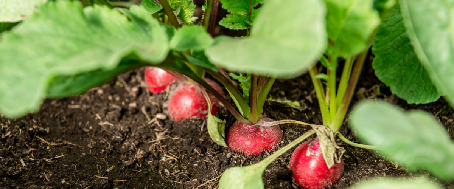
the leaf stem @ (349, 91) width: 3 millimetres
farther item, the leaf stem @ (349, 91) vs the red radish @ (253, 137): The red radish
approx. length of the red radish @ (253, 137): 32 millimetres
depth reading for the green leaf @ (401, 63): 201 millimetres
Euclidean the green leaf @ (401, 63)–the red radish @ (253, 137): 90 millimetres
